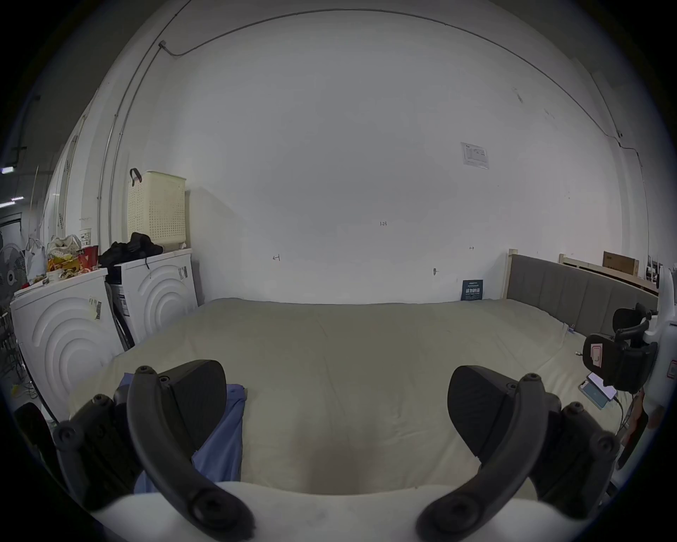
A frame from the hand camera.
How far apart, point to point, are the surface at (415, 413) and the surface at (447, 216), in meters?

1.097 m

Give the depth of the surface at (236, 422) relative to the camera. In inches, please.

12.9 in

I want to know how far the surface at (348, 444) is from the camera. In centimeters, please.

30.5 cm

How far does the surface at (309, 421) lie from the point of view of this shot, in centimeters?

36.5 cm

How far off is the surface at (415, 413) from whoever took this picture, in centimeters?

37.3 cm

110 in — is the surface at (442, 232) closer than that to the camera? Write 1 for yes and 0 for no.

1

